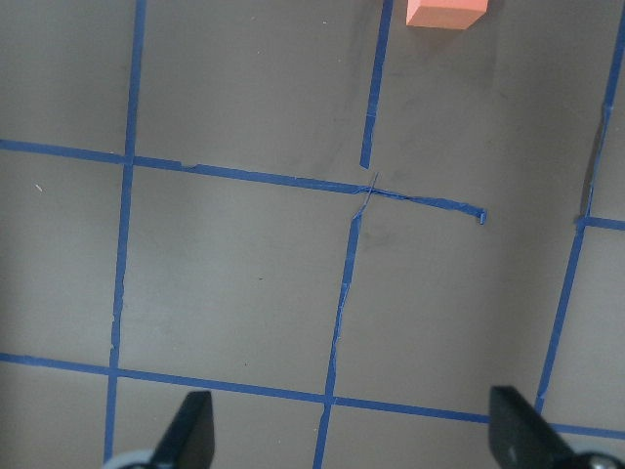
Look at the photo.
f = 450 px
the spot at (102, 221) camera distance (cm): 47.9
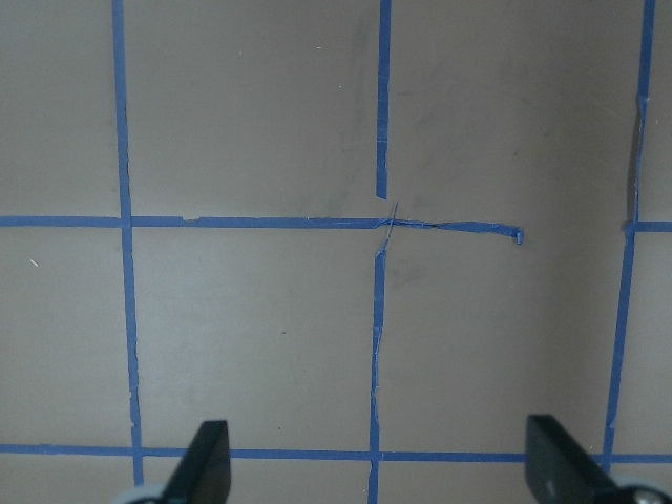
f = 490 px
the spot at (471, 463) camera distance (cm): 49.4
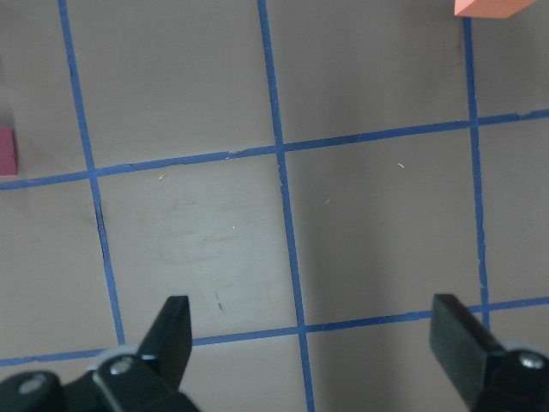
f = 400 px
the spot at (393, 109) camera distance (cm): 48.7
